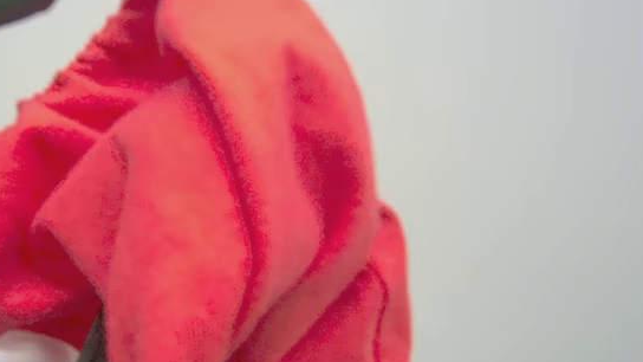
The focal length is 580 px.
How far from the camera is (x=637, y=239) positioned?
0.597m

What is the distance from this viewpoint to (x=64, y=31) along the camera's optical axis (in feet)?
2.202

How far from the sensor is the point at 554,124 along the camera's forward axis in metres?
0.583

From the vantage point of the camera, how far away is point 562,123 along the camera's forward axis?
582 millimetres

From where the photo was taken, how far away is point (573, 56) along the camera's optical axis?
0.564m

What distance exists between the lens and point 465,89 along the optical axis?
0.592 meters

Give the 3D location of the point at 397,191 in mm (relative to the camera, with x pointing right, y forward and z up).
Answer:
(73, 635, -12)

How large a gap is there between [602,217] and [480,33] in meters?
0.197

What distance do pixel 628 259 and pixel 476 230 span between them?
12.7cm

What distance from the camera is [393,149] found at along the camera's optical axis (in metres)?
0.623

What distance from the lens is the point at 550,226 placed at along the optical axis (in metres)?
0.612

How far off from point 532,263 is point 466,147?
0.132 meters

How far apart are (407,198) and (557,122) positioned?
0.142 meters

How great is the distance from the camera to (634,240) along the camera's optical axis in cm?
59.8

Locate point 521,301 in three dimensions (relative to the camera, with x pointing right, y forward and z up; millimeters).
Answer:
(194, 640, -122)

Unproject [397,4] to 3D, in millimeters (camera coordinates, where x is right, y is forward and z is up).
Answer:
(62, 581, 156)
